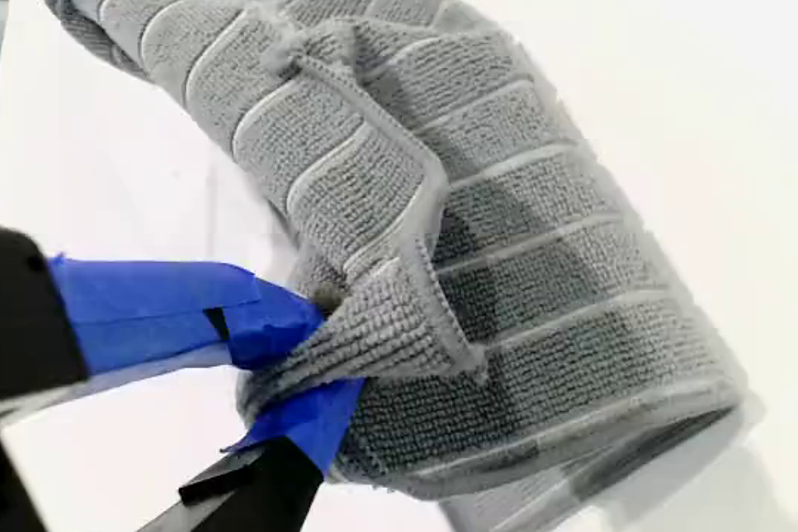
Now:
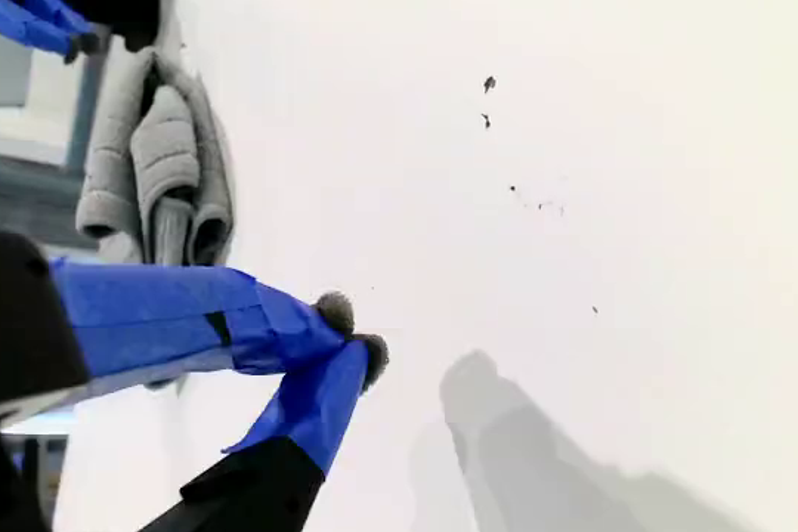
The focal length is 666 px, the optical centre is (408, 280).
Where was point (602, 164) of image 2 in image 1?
out of view
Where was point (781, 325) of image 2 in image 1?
out of view
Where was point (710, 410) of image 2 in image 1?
out of view
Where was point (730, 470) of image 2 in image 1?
out of view
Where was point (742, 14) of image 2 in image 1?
out of view
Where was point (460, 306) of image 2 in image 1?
out of view
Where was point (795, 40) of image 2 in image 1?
out of view
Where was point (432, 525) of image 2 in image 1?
out of view
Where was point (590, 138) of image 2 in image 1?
out of view
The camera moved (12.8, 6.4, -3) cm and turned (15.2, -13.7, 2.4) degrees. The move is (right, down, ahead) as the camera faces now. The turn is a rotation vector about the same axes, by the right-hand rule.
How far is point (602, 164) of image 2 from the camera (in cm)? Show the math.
Same point in image 1: out of view, so can't triangulate
Depth ~ 12.5 cm
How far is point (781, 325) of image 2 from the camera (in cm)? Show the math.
Same point in image 1: out of view, so can't triangulate
Depth ~ 9.4 cm
